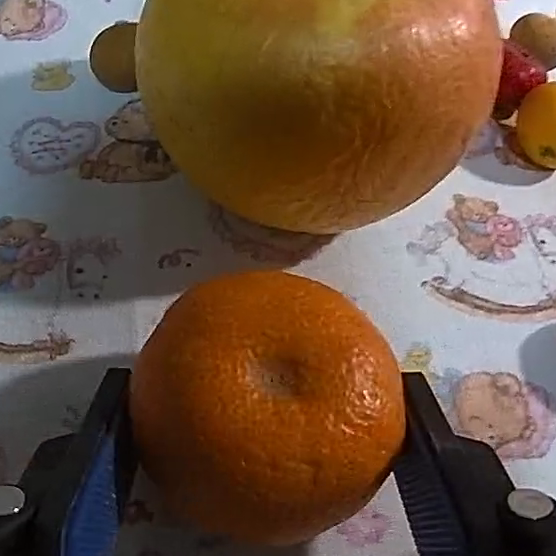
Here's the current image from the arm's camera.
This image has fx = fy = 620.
With the gripper opened to 0.03 metres, will the mandarin near column 264, row 390 fit between the fingers? Answer: No
If I drew a straight line from the large yellow-red apple near column 320, row 52 to the mandarin near column 264, row 390, how long would it be (metres)? Answer in a sentence. Answer: In the real scene, the large yellow-red apple near column 320, row 52 and the mandarin near column 264, row 390 are separated by 0.061 metres, point to point.
Give the depth of the mandarin near column 264, row 390 relative to the camera. I need it in metres. Answer in a sentence. Answer: From where the picture was taken, the mandarin near column 264, row 390 is about 0.091 metres away.
Could you estimate how far the large yellow-red apple is from the camera (metres)? Answer in a sentence. Answer: The range from the camera to the large yellow-red apple is 0.110 metres.
